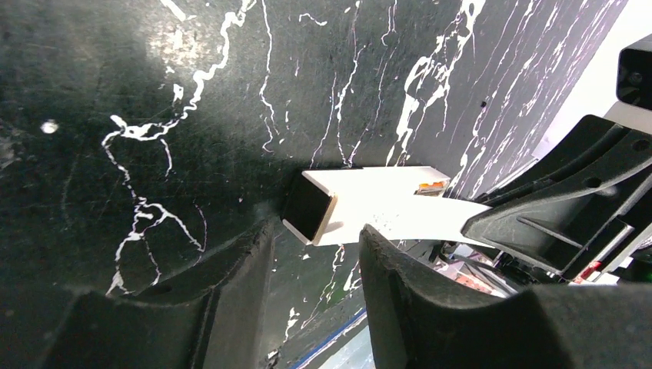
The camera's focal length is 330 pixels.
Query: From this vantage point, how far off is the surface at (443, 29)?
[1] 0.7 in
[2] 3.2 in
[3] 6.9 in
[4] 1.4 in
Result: [3] 6.9 in
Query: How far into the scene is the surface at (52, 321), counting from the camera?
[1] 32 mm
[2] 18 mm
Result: [1] 32 mm
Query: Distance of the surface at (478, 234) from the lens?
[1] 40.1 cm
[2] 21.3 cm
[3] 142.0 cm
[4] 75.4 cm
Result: [2] 21.3 cm
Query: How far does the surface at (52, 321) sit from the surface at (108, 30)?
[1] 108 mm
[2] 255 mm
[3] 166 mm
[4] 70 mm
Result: [4] 70 mm
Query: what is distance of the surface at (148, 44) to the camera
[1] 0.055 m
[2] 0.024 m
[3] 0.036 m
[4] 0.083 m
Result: [4] 0.083 m
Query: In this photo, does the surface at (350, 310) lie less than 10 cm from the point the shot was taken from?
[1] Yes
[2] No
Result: [2] No
